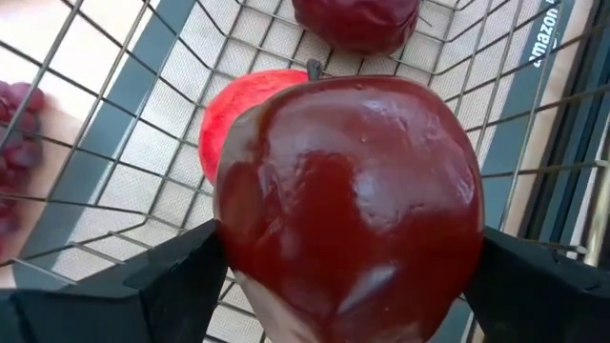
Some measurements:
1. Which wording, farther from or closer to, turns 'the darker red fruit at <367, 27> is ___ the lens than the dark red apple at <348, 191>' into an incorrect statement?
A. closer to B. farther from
A
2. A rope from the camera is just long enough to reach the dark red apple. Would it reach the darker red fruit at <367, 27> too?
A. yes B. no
B
